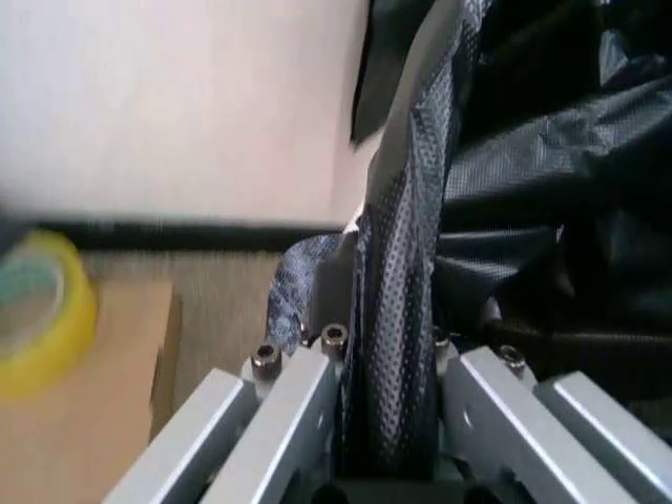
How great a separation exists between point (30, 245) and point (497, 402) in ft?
1.536

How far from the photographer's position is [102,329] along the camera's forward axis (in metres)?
0.379

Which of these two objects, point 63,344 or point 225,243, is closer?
point 63,344

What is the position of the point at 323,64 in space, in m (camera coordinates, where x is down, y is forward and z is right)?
(-0.144, 0.345, -0.009)

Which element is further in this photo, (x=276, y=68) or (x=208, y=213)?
(x=208, y=213)

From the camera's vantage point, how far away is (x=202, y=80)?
0.337 meters

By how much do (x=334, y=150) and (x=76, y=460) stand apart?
35.1 cm

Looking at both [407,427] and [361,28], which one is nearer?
[407,427]

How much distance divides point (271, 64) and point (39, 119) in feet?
0.771

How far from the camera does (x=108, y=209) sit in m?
0.413

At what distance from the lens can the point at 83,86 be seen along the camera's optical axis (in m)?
0.324

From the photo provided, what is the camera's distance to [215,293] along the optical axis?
49.0 centimetres

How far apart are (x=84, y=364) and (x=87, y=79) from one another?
0.218 m

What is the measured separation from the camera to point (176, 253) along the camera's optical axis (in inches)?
18.60

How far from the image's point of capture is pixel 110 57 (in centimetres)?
31.4

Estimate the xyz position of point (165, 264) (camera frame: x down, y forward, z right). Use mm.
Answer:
(11, 498, -247)

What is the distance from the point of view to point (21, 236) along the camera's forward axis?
374 millimetres
